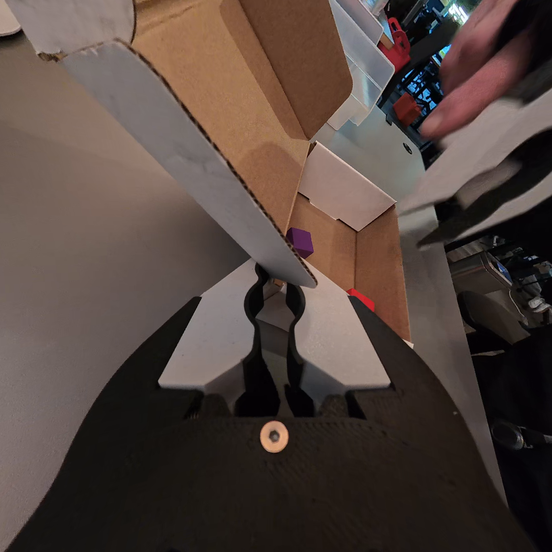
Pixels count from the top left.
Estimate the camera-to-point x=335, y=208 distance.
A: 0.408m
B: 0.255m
B
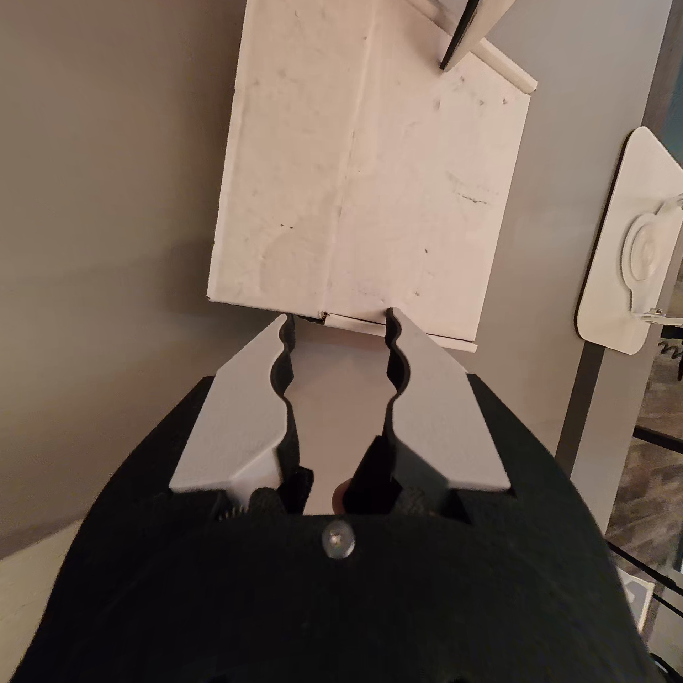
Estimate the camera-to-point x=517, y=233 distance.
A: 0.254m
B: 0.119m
A
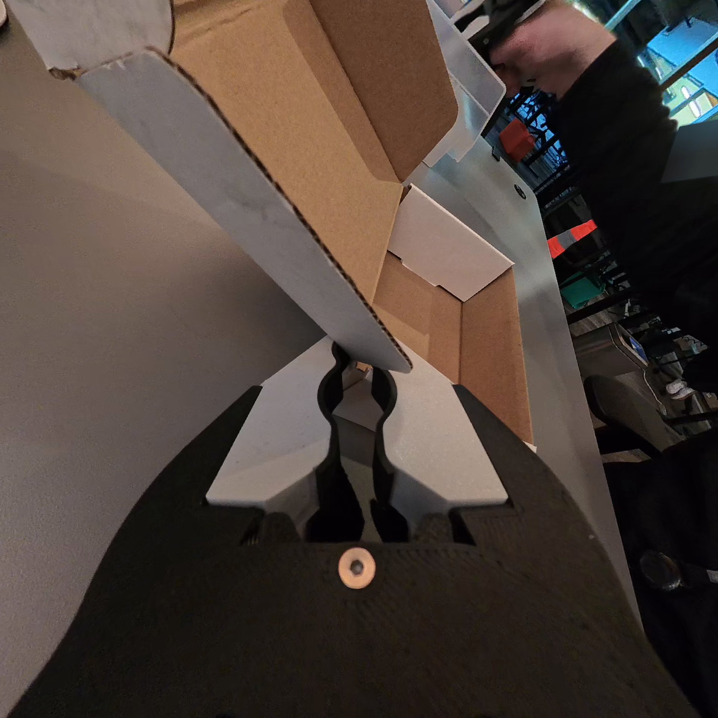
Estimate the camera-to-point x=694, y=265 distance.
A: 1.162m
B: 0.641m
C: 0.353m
C
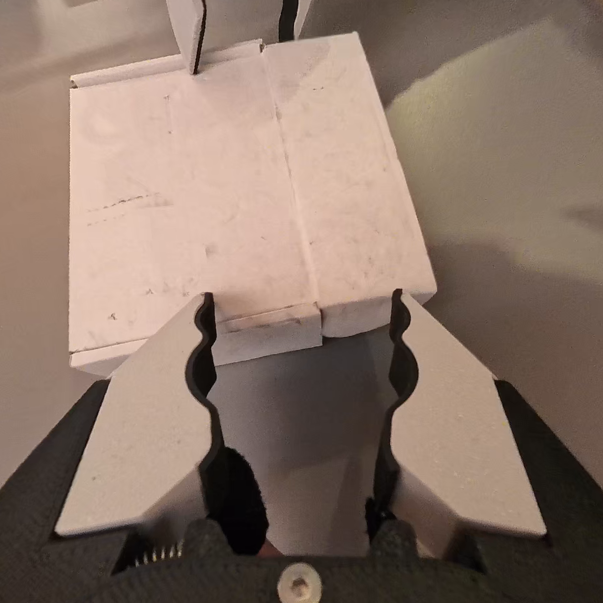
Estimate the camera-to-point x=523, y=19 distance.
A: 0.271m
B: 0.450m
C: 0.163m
A
